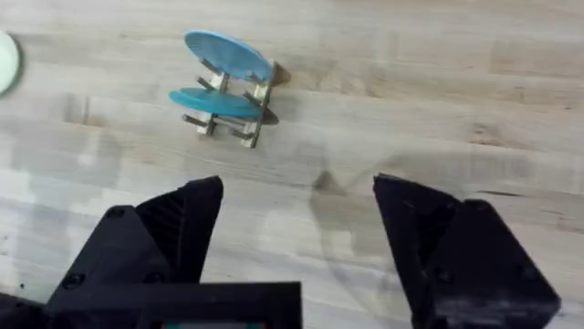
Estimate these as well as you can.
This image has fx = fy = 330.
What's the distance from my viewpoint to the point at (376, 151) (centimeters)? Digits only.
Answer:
44.3
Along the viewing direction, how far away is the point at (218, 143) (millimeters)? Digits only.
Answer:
484
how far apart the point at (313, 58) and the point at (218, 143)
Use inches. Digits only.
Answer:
7.1
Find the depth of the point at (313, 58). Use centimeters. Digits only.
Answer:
46.4
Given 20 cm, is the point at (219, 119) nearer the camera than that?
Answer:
no
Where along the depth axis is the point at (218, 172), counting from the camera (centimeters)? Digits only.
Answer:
48.2
